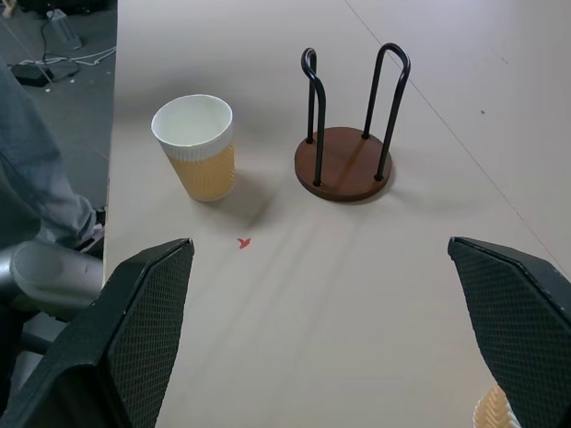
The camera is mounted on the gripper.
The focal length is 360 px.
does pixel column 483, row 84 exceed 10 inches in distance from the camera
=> yes
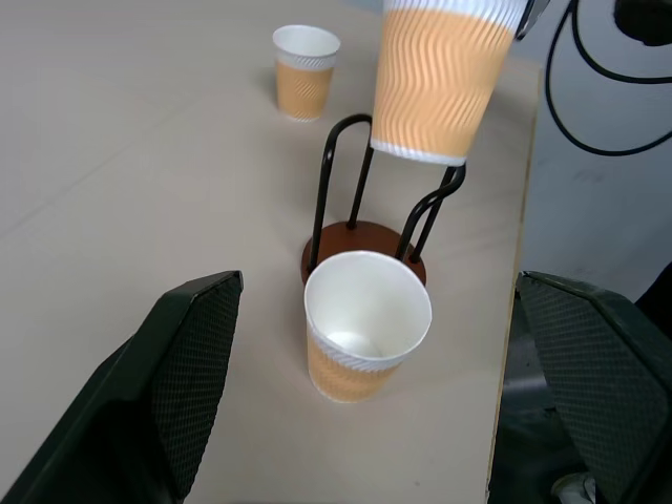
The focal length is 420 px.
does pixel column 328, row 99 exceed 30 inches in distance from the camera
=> no
